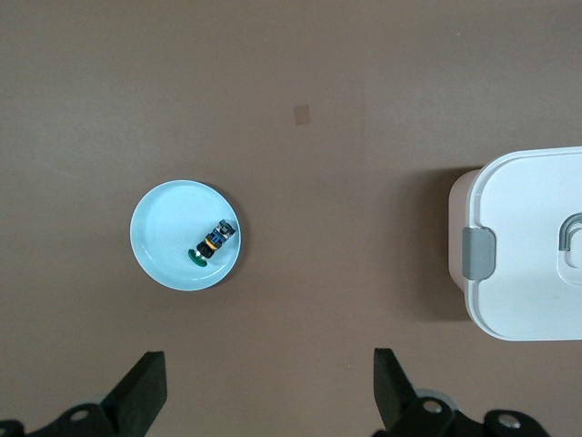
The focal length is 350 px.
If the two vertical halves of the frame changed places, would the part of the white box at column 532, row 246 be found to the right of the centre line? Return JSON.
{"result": "no"}
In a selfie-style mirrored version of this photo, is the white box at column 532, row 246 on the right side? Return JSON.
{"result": "no"}
